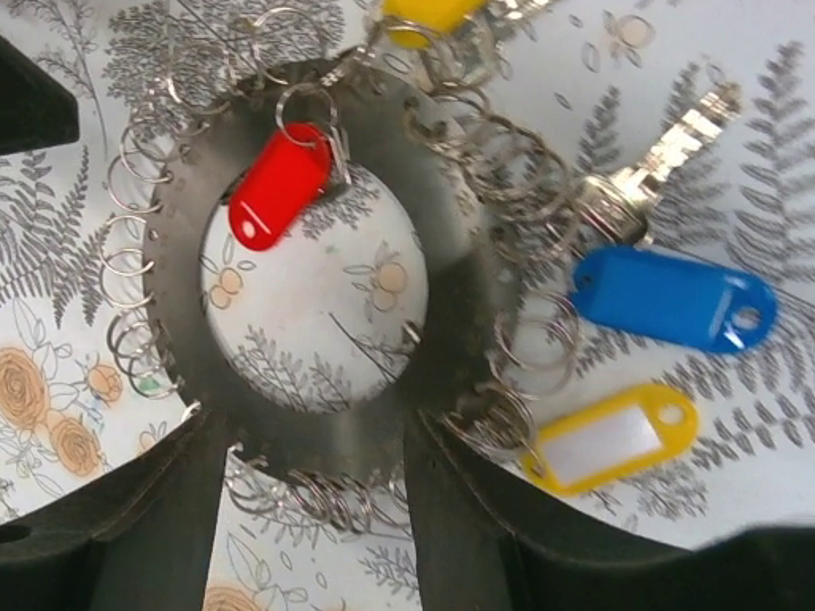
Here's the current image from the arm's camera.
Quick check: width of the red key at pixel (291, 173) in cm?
2.2 centimeters.
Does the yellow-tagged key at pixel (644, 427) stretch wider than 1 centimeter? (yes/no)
Yes.
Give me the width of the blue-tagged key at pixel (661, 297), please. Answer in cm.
2.1 centimeters.
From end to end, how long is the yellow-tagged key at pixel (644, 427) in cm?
4.8 centimeters.
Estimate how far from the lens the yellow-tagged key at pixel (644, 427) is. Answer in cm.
17.1 centimeters.
